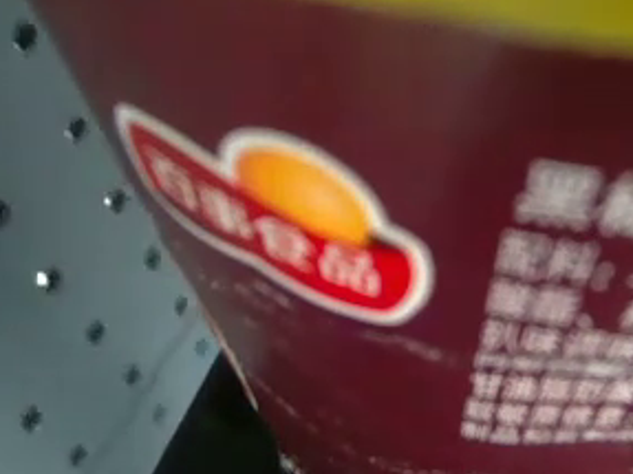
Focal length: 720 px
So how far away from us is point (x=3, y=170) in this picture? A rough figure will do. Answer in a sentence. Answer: The distance between the lens and point (x=3, y=170) is 6 in.
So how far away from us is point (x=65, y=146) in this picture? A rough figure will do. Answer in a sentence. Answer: The distance between the lens and point (x=65, y=146) is 6 in.
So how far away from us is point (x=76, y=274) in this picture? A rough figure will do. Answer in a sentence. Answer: The distance between the lens and point (x=76, y=274) is 7 in.
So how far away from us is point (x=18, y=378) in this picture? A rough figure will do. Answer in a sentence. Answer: The distance between the lens and point (x=18, y=378) is 7 in.
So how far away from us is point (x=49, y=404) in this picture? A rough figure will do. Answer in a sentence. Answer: The distance between the lens and point (x=49, y=404) is 7 in.
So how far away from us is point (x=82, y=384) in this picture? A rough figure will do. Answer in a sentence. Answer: The distance between the lens and point (x=82, y=384) is 7 in.
